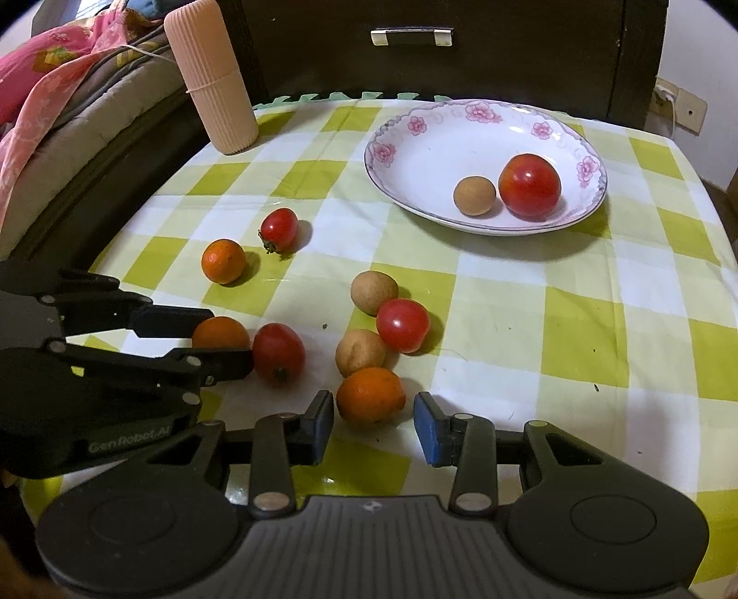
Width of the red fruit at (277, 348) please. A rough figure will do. 3 cm.
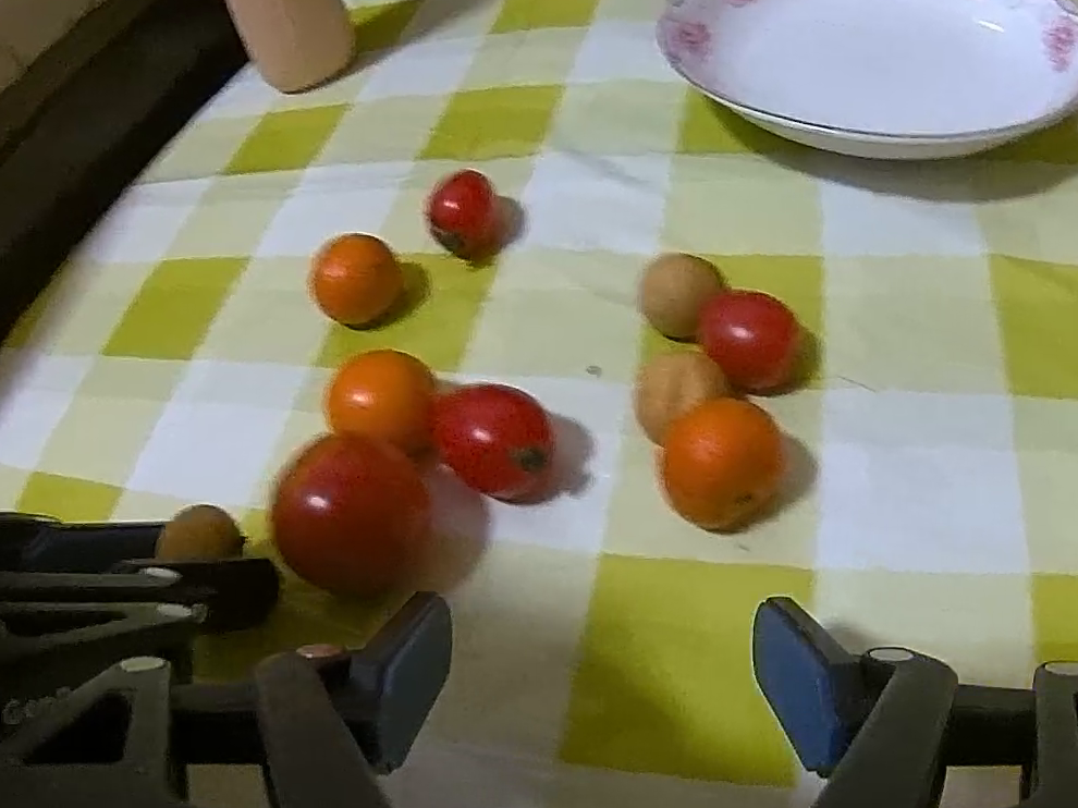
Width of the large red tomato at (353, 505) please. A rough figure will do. 4 cm.
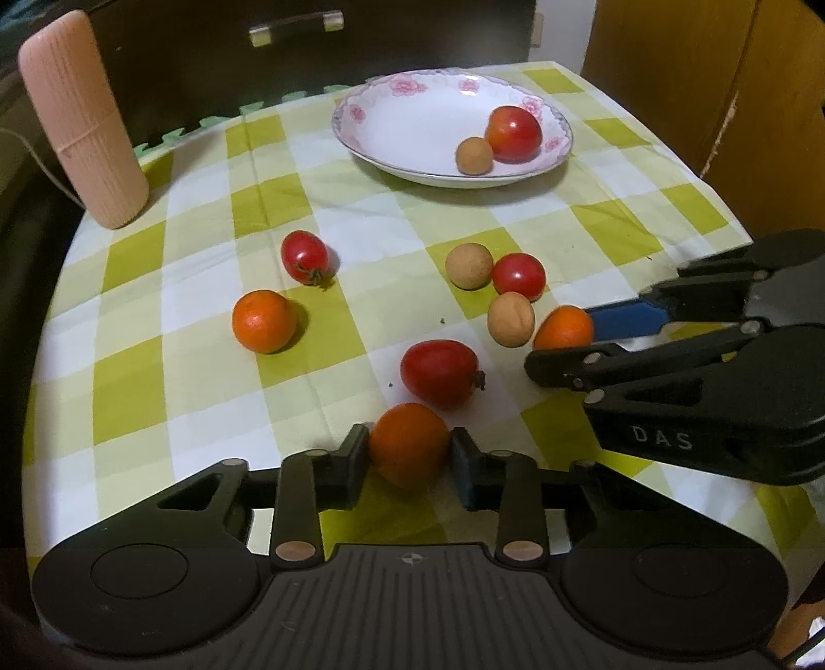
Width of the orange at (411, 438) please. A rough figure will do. 3 cm.
